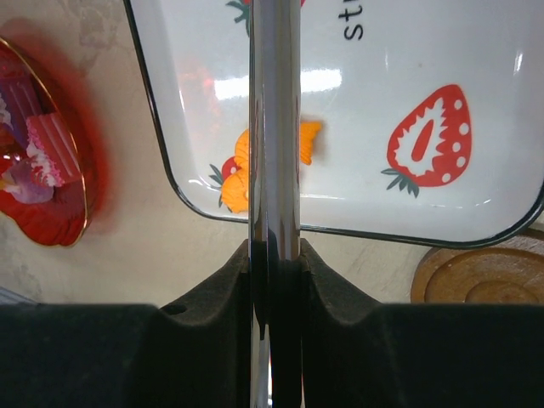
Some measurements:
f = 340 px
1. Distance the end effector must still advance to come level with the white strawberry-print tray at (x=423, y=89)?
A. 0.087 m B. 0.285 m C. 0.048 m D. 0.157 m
A.
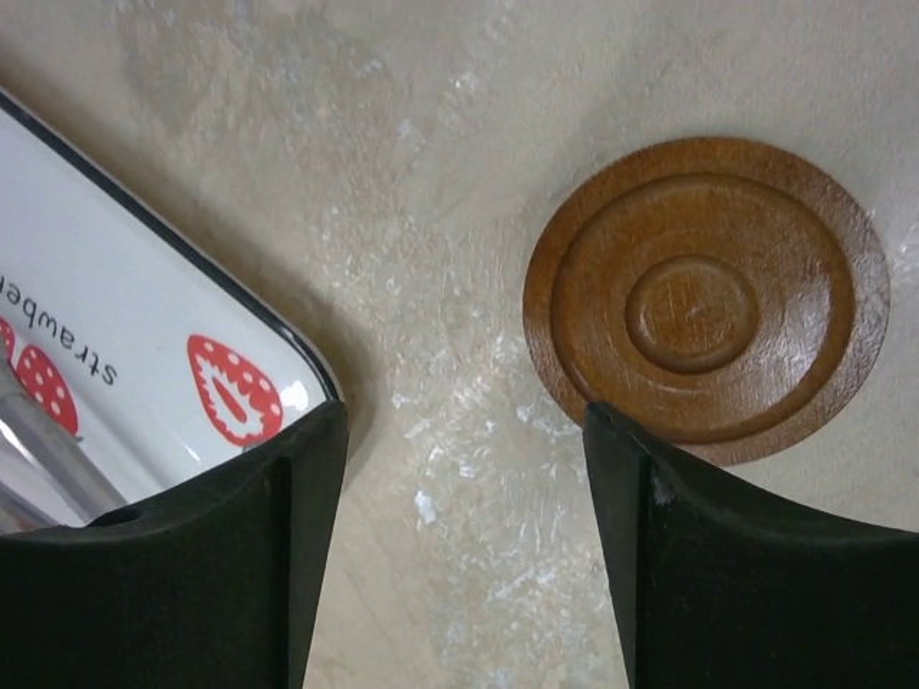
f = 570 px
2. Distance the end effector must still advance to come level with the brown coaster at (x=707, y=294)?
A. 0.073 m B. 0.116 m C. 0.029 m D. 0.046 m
D.
